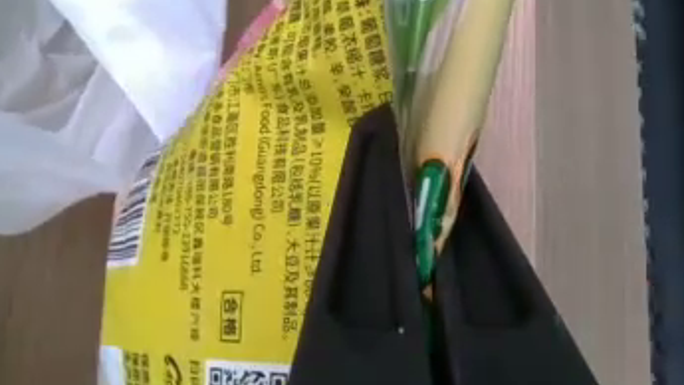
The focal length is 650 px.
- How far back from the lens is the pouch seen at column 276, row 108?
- 5.2 in
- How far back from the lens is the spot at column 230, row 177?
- 5.4 in
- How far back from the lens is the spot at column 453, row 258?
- 3.6 in
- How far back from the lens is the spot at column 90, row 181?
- 13.0 in
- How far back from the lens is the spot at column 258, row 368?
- 5.1 in
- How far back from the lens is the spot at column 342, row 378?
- 3.1 in
